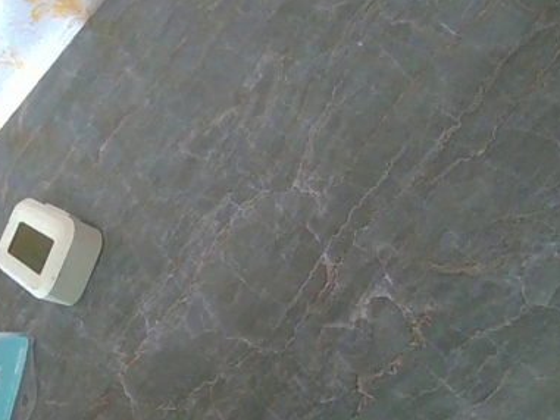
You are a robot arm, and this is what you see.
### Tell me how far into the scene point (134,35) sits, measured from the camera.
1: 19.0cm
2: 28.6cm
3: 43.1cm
3

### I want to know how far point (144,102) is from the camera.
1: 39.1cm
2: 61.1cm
1

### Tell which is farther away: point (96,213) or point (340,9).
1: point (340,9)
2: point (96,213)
2

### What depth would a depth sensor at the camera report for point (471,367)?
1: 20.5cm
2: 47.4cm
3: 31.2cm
1

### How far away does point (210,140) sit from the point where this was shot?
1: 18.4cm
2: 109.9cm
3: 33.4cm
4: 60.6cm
3

